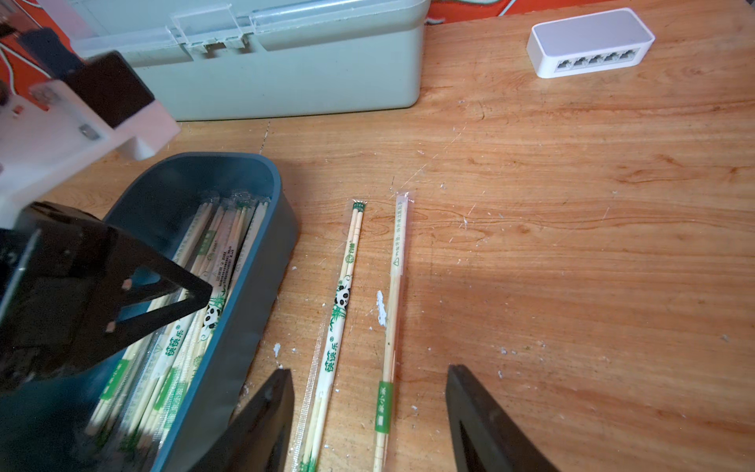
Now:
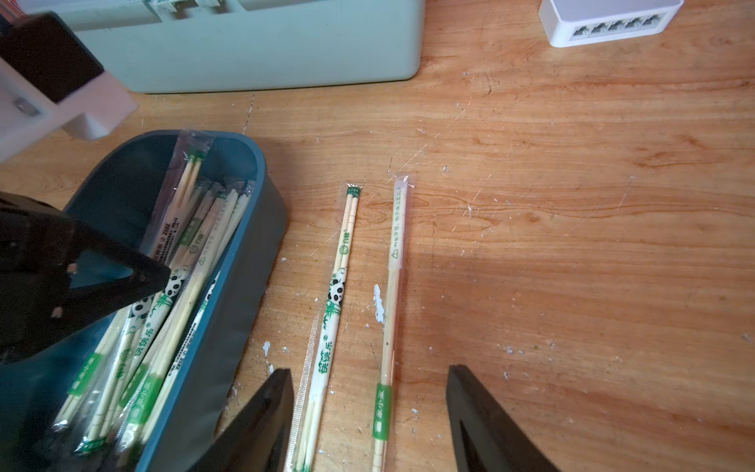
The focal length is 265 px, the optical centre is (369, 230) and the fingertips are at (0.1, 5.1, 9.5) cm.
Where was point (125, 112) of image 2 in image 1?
[170, 136]
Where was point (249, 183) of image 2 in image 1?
[265, 199]
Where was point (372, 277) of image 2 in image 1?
[376, 284]
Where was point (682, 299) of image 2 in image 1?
[663, 303]
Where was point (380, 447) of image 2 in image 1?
[382, 440]
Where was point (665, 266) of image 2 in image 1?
[647, 273]
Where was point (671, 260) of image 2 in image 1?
[652, 267]
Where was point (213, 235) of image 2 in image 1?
[231, 245]
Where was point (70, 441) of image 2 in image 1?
[101, 443]
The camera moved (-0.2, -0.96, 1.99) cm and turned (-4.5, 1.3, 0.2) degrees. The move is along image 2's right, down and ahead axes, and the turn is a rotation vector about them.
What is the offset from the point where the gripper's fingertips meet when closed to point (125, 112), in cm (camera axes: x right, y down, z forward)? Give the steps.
Same point in image 1: (170, 136)
Lens distortion: small, but non-square pixels can throw off triangulation
Estimated depth ≈ 15.5 cm
Right of the camera ≈ -14.4 cm
Down from the camera ≈ -6.4 cm
From the fingertips = (right, down, depth) - fingertips = (-14.4, -6.4, 15.5) - (0.1, 5.1, 9.5) = (-14.5, -11.5, 6.0) cm
Between the fingers? no
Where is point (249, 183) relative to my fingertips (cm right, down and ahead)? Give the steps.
Same point in image 1: (265, 199)
Lens distortion: small
Corrected for the turn = (265, 199) rotated by (4.5, -1.3, -0.2) degrees = (257, 178)
Shift in x = 257 - 249 = 8 px, too small to triangulate
Estimated depth ≈ 25.4 cm
Right of the camera ≈ -11.5 cm
Down from the camera ≈ -4.1 cm
From the fingertips = (right, down, depth) - fingertips = (-11.5, -4.1, 25.4) - (0.1, 5.1, 9.5) = (-11.6, -9.2, 15.9) cm
Between the fingers? no
